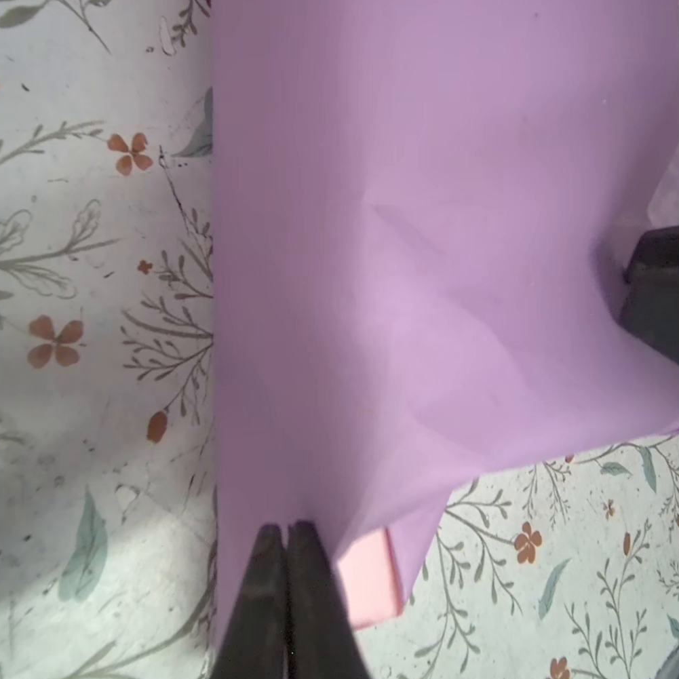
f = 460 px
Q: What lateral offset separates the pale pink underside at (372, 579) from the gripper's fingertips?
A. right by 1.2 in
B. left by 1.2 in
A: A. right by 1.2 in
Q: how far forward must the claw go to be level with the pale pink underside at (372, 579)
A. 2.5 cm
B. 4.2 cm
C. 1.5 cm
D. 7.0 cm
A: B. 4.2 cm
